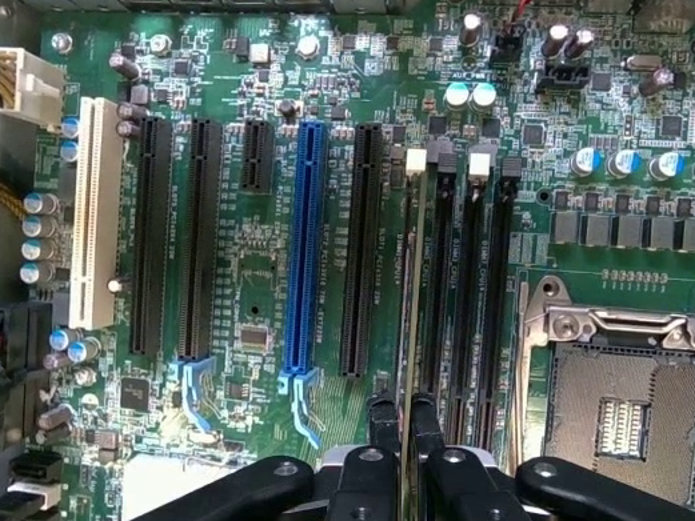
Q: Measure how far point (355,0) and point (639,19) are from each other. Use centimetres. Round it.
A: around 10 cm
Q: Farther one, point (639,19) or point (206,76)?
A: point (206,76)
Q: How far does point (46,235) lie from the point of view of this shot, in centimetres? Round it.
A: around 21 cm
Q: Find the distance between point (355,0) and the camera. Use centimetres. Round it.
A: around 18 cm
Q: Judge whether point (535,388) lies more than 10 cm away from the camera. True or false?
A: true
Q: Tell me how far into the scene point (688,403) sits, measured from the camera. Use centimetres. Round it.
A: around 17 cm
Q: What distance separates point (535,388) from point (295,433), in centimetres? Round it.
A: around 9 cm
